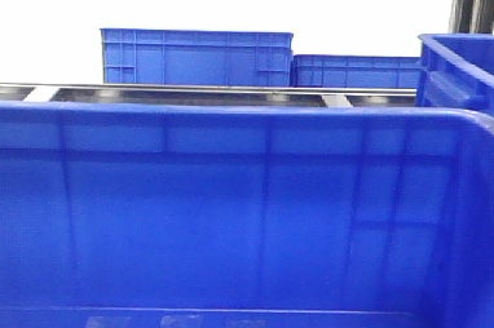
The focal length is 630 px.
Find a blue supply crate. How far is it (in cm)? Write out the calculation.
Position in the image: (137, 56)
Edge pixels: (103, 55), (290, 60)
Span in pixels = sqrt((290 - 103)^2 + (60 - 55)^2) = 187 px
Actual span: about 36.3 cm
Depth = focal length * actual span / span in pixels = 630 * 36.3 / 187 = 122.3 cm
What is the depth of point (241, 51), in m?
1.23
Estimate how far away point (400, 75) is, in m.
1.45
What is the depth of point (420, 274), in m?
0.46
